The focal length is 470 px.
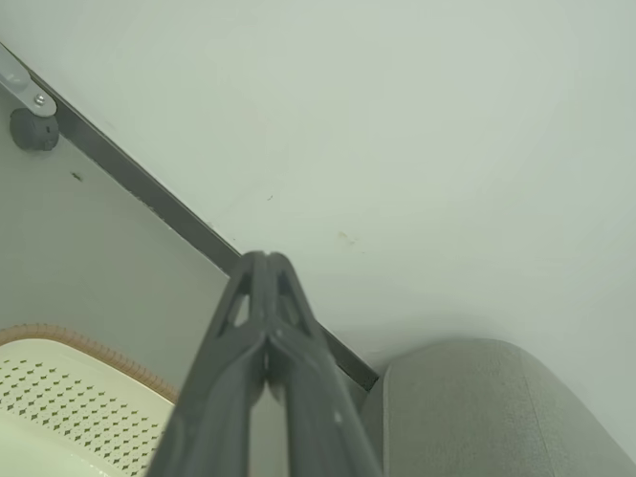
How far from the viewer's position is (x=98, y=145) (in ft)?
2.248

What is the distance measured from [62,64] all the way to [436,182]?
55.2 centimetres

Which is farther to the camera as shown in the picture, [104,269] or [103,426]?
[104,269]

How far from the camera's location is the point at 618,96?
0.578m

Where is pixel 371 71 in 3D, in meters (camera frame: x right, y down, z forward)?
(0.065, -0.207, 0.591)

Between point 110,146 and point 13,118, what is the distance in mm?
138

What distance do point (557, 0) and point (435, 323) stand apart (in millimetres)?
503

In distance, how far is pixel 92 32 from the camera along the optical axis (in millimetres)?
590

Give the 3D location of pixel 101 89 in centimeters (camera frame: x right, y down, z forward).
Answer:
(-31.0, -21.6, 63.7)

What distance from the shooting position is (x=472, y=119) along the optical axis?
0.615 metres

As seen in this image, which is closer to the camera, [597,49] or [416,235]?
[597,49]

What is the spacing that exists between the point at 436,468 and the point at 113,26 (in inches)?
28.88

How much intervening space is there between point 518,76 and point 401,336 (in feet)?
1.538

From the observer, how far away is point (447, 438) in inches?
26.26

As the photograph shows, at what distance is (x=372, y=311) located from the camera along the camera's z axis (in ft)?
2.717

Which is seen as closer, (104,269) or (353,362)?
(104,269)

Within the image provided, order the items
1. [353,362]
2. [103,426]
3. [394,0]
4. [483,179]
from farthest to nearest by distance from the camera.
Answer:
[353,362] > [483,179] > [394,0] > [103,426]

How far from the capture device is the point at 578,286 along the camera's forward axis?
74.5 cm

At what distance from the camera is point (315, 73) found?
0.598 m

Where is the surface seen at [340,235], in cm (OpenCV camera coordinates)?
(3.5, -0.4, 74.3)

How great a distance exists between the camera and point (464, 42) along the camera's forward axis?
1.845ft

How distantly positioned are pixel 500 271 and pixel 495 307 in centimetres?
7.5

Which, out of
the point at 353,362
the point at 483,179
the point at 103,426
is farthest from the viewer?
the point at 353,362
